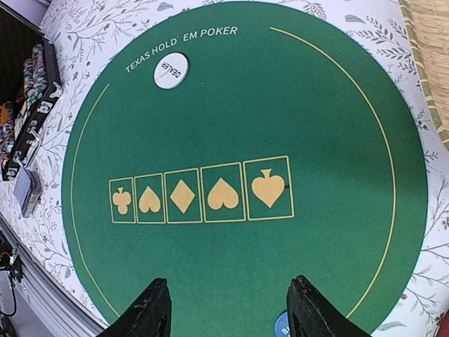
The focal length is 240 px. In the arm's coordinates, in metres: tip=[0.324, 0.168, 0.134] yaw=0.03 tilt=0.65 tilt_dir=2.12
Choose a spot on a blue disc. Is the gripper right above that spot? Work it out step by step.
Blue disc: at (281, 326)
Where the gripper would land: (276, 238)
Error right in the image ≈ 0.007 m
Error up in the image ≈ -0.092 m
Image right, in the arm's axes = (cos(yaw), sin(yaw)) = (cos(0.03), sin(0.03)) = (1.000, 0.030)
Image up, in the arm's axes = (-sin(yaw), cos(yaw)) = (-0.030, 1.000)
Move = error right * image right + error up * image up = 0.007 * (1.000, 0.030) + (-0.092) * (-0.030, 1.000) = (0.010, -0.092) m
Goal = tip + move = (0.324, 0.168) + (0.010, -0.092) = (0.334, 0.076) m
Length of the move = sqrt(0.010^2 + (-0.092)^2) = 0.093 m
Lined up (within 0.02 m)? 0.093 >= 0.02, so no
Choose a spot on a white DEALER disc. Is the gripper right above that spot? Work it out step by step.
White DEALER disc: at (172, 68)
Where the gripper would land: (276, 238)
Error right in the image ≈ -0.109 m
Error up in the image ≈ 0.189 m
Image right, in the arm's axes = (cos(yaw), sin(yaw)) = (cos(0.03), sin(0.03)) = (1.000, 0.030)
Image up, in the arm's axes = (-sin(yaw), cos(yaw)) = (-0.030, 1.000)
Move = error right * image right + error up * image up = -0.109 * (1.000, 0.030) + 0.189 * (-0.030, 1.000) = (-0.115, 0.186) m
Goal = tip + move = (0.324, 0.168) + (-0.115, 0.186) = (0.209, 0.354) m
Length of the move = sqrt((-0.115)^2 + 0.186^2) = 0.219 m
Lined up (within 0.02 m)? 0.219 >= 0.02, so no
